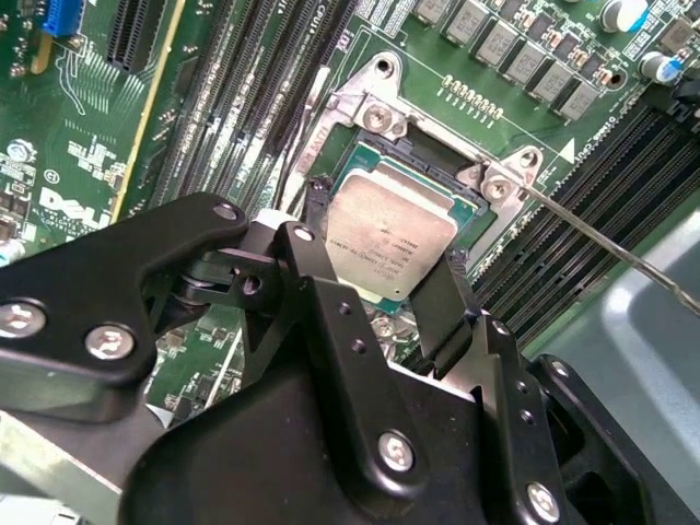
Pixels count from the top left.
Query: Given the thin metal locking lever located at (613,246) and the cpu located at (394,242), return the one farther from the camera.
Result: The cpu
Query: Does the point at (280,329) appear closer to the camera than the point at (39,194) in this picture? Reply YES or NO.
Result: YES
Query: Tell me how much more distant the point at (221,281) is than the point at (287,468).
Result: 42 mm
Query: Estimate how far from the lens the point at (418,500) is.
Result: 64 mm
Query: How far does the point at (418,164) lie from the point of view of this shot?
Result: 141 mm
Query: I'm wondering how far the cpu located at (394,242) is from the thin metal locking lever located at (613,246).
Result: 64 mm
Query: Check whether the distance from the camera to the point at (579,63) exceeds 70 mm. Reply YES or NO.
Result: YES
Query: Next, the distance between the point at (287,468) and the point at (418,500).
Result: 21 mm
